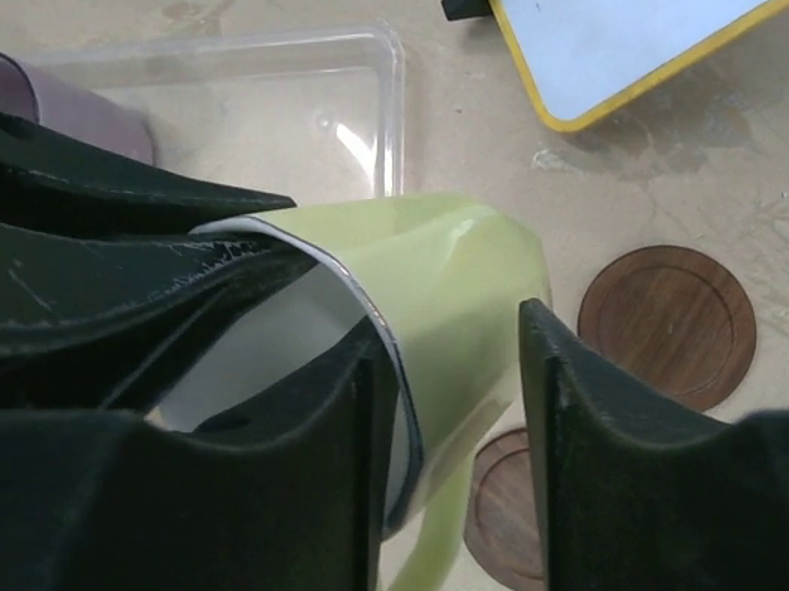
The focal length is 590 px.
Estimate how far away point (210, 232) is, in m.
0.13
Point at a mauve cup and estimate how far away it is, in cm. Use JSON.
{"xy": [21, 90], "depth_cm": 31.9}
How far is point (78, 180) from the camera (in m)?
0.10
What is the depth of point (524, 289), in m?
0.17
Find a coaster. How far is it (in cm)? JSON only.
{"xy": [666, 311], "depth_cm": 30.9}
